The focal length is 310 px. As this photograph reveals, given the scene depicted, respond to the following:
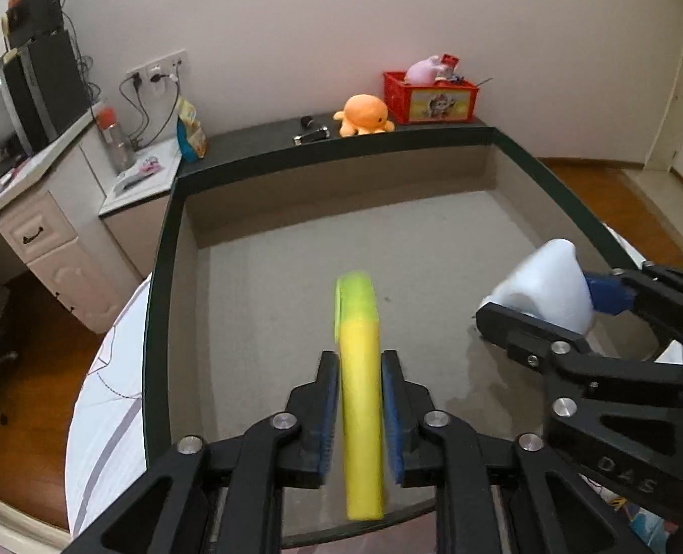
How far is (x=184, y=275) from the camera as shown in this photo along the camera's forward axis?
7.18 inches

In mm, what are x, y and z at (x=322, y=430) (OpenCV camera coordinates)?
(-5, 39, 73)

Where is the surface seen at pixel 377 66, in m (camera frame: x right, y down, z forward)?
(0.131, -0.832, 1.016)

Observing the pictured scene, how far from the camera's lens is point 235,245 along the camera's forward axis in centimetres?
22.8

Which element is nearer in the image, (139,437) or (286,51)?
(139,437)

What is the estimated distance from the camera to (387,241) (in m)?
0.224

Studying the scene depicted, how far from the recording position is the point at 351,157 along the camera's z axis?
0.230 metres

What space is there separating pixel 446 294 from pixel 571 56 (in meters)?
1.875

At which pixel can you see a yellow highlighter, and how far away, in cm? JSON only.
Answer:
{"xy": [358, 352], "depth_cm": 10.6}

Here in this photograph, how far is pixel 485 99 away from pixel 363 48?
2.162 feet

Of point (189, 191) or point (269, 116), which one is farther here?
point (269, 116)

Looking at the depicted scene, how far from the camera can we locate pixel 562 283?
111mm

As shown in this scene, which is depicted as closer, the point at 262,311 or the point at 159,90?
the point at 262,311

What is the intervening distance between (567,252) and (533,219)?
11.8cm

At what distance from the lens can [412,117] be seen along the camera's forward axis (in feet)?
3.309

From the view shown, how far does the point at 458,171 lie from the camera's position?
0.839 feet

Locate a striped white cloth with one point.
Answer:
(106, 433)

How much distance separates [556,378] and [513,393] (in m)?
0.082

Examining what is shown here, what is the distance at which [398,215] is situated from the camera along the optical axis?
0.791ft
